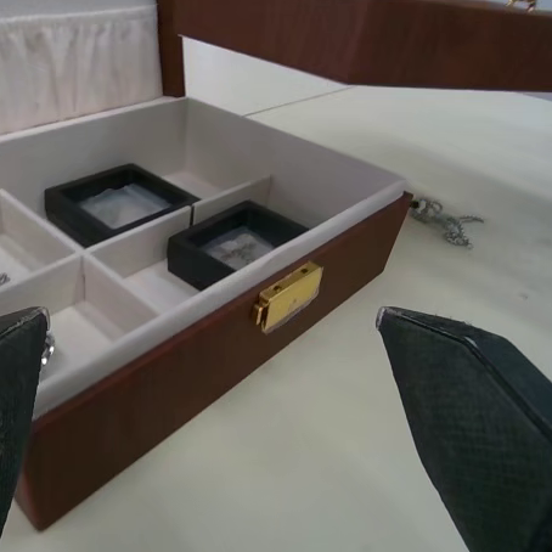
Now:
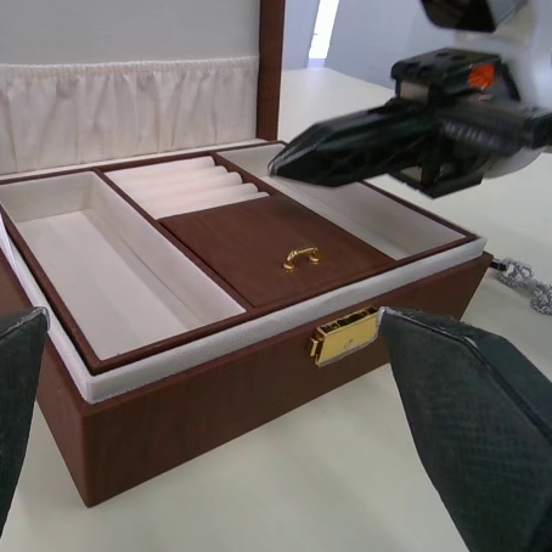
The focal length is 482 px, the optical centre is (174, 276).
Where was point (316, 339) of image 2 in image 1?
[261, 306]
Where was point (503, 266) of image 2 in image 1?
[416, 203]
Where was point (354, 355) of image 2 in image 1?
[296, 314]
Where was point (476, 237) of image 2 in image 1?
[396, 178]
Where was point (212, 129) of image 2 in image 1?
[115, 90]
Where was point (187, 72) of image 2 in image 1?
[81, 27]
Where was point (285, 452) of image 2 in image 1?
[241, 427]
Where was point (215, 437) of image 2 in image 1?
[168, 425]
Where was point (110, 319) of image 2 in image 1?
hidden
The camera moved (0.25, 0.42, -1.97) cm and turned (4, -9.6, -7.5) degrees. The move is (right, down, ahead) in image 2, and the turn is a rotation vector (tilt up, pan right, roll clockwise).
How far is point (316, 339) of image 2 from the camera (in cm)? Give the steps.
In image 1: (261, 306)
Lens distortion: small
Without the rotation = (261, 306) rotated by (-4, 9.6, 7.5) degrees = (341, 359)
Shift in x = 341 - 316 = 25 px
Pixels from centre = 341 - 174 = 167 px
Depth = (focal length * move right - pixels from centre * move ahead) / shift = (482 * 0.25 - 167 * (-1.97)) / 25 = (120.5 - (-328.99)) / 25 = 449.49 / 25 = 18.0 cm
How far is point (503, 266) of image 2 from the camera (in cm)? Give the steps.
In image 1: (416, 203)
Lens distortion: too large to triangulate
Estimated depth ~ 31.8 cm
